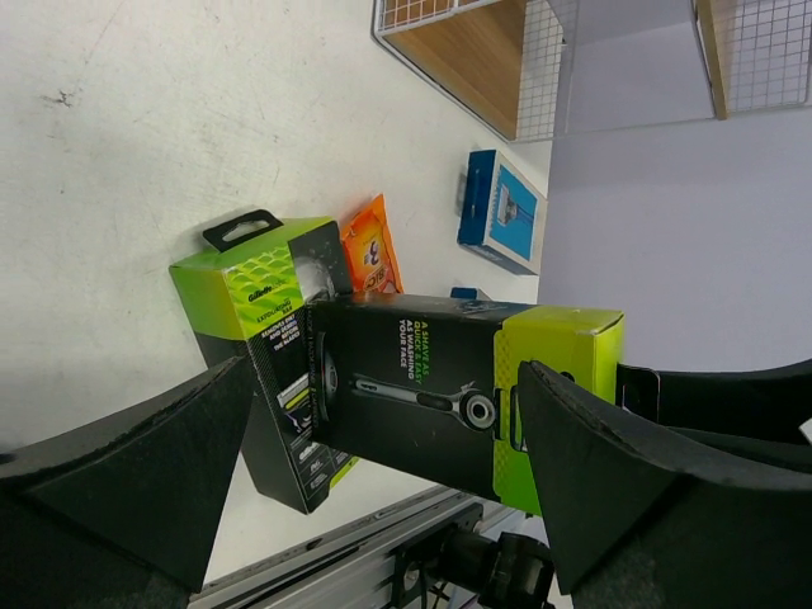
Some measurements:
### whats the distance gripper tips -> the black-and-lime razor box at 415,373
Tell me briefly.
The black-and-lime razor box at 415,373 lies roughly 123 millimetres from the fingertips.

